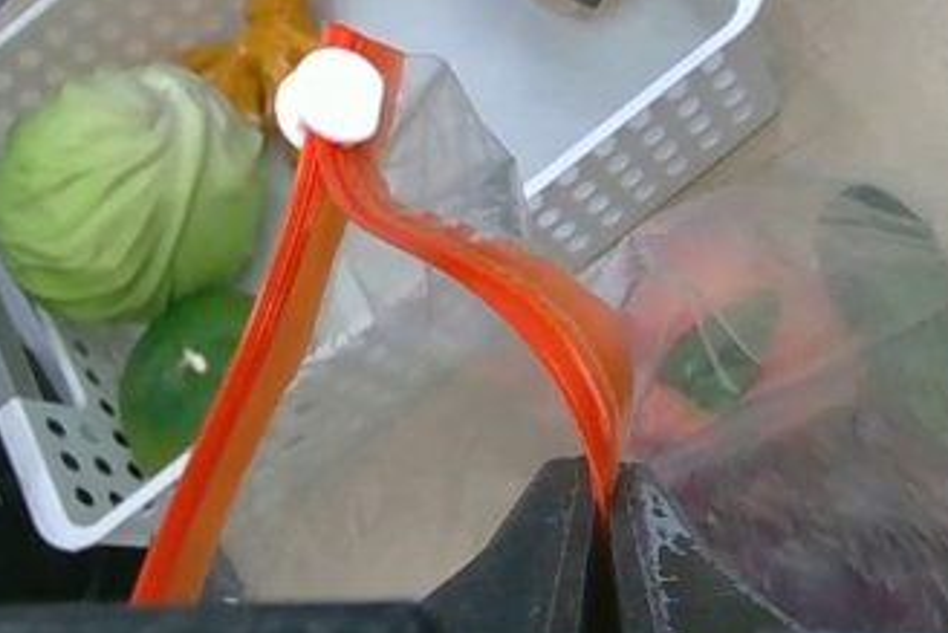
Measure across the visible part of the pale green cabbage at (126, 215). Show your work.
Actual size ~ 8.7 cm
Opposite edges: (118, 72), (132, 317)
Size in the image = sqrt((132 - 118)**2 + (317 - 72)**2) = 245 px
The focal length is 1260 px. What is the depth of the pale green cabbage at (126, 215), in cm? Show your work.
Depth = focal length * actual size / size in the image = 1260 * 8.7 / 245 = 44.7 cm
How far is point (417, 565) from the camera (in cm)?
45.2
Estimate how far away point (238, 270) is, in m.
0.480
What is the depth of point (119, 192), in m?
0.428
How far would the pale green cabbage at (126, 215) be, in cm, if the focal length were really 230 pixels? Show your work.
Depth = focal length * actual size / size in the image = 230 * 8.7 / 245 = 8.2 cm
